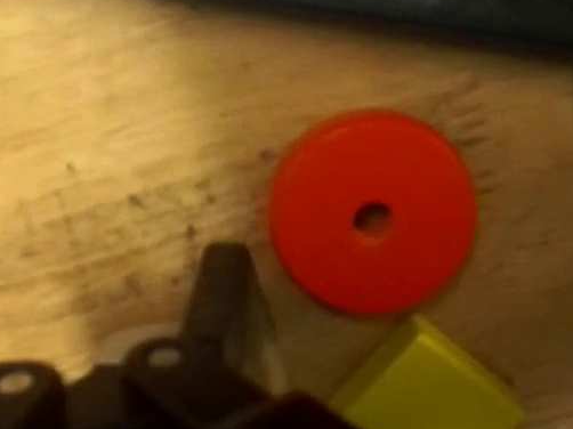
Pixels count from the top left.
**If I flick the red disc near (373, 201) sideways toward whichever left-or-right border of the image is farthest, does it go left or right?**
left

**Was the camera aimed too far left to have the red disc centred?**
yes

